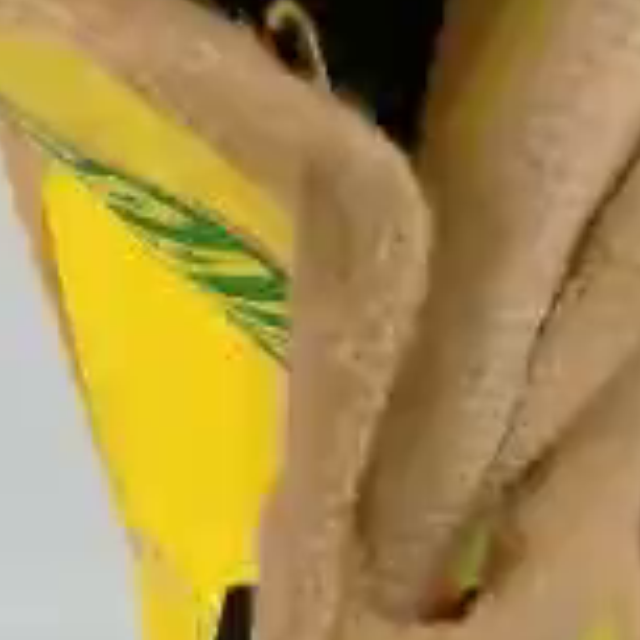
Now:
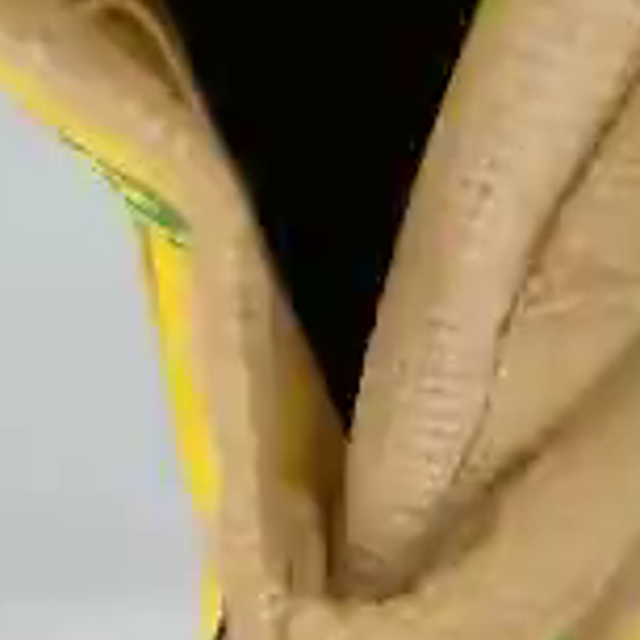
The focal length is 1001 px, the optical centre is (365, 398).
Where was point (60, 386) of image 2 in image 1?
out of view
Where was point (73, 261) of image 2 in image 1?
out of view
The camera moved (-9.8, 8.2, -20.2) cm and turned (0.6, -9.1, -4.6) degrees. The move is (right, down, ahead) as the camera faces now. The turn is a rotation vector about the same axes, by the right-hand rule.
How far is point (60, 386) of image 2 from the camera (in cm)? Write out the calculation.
Same point in image 1: out of view, so can't triangulate
Depth by eye ≈ 101.1 cm
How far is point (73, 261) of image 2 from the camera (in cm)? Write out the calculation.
Same point in image 1: out of view, so can't triangulate
Depth by eye ≈ 95.9 cm
